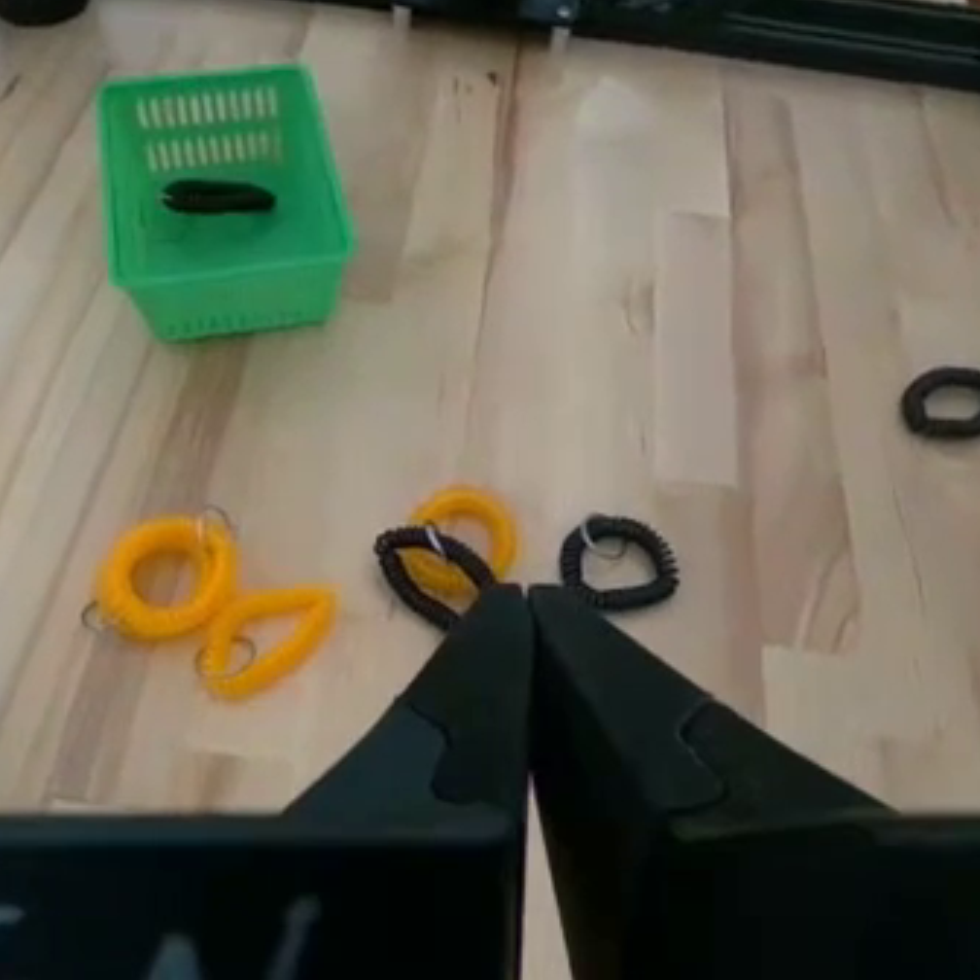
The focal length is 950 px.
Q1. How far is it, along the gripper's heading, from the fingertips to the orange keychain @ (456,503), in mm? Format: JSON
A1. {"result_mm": 302}

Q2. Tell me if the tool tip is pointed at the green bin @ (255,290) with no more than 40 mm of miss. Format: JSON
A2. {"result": false}

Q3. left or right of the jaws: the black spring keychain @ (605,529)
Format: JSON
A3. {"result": "right"}

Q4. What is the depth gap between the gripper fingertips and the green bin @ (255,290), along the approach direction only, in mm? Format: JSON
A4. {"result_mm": 355}

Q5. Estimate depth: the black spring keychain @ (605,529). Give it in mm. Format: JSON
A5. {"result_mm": 428}

